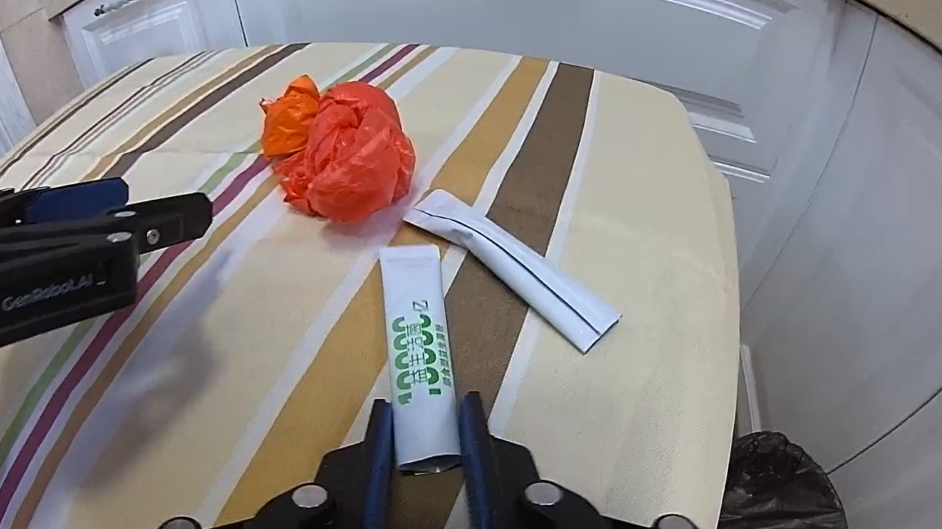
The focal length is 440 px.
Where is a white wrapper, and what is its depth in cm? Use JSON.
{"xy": [422, 399], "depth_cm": 12.2}
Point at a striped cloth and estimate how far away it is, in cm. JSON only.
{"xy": [205, 399], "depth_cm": 13.6}
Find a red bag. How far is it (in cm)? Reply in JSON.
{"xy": [356, 165], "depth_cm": 14.7}
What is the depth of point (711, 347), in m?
0.138
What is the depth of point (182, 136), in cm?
27.5
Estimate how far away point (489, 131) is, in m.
0.235
